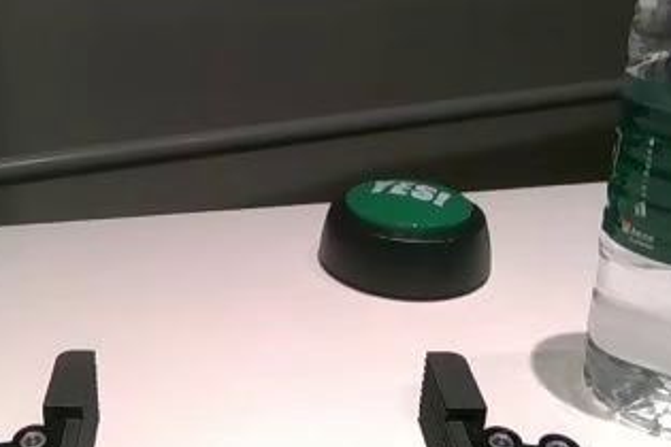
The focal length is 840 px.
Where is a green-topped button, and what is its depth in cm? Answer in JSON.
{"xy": [401, 237], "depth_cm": 38.6}
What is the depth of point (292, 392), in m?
0.325
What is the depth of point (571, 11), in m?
1.043
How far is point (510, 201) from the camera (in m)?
0.510
